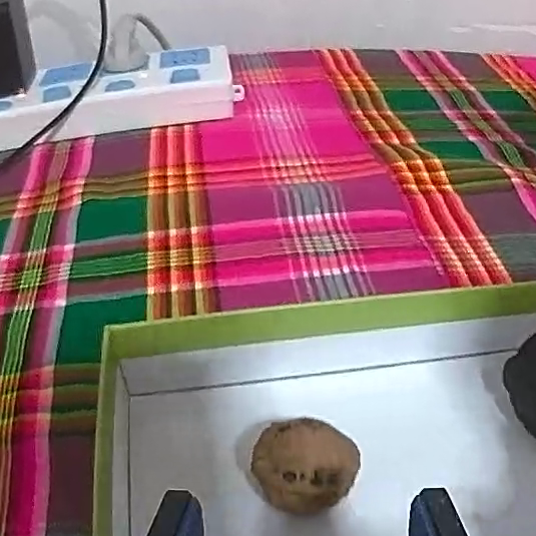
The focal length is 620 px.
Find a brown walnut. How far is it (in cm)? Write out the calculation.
Pixel: (308, 468)
Endpoints: (252, 449), (353, 483)
Apparent size = √((353 − 252)² + (483 − 449)²) = 107 px
Actual size ≈ 3.1 cm
Depth = focal length × actual size / apparent size = 620 × 3.1 / 107 = 18.0 cm
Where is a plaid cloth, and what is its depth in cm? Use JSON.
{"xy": [286, 190], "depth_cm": 30.5}
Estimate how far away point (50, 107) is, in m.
0.334
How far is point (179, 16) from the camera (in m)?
0.460
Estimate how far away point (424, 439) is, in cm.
20.5
